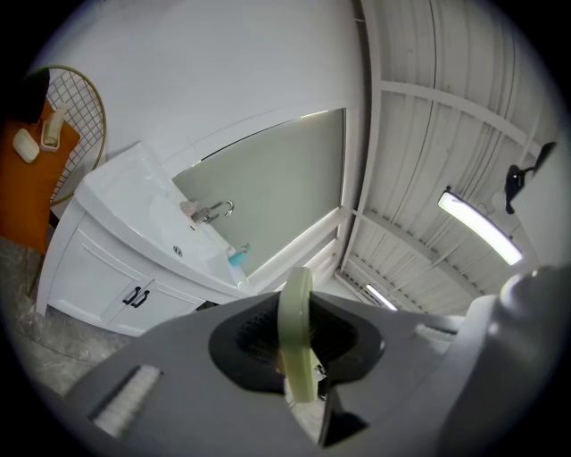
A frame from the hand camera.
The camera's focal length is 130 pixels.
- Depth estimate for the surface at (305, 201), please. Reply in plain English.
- The distance from the camera to the surface at (305, 201) is 1.657 m.
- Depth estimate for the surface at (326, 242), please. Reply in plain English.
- The distance from the camera to the surface at (326, 242) is 2.946 m.
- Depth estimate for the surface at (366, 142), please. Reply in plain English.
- The distance from the camera to the surface at (366, 142) is 1.448 m.
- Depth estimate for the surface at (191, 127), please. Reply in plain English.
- The distance from the camera to the surface at (191, 127) is 0.512 m.
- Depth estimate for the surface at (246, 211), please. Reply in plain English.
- The distance from the camera to the surface at (246, 211) is 1.197 m.
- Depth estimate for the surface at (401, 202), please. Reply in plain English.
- The distance from the camera to the surface at (401, 202) is 1.604 m.
